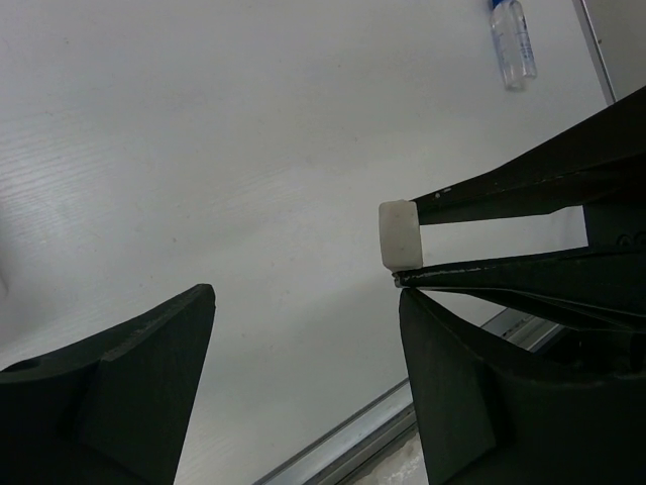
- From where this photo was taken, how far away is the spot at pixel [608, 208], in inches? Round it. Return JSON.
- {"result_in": 6}
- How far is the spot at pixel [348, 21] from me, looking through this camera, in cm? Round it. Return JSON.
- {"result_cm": 36}
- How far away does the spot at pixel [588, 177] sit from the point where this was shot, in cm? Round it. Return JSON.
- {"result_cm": 11}
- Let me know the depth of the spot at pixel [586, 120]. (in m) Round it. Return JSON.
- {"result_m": 0.11}
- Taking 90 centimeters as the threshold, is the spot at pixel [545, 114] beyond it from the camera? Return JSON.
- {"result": false}
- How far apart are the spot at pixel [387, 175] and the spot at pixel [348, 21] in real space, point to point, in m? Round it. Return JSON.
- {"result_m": 0.15}
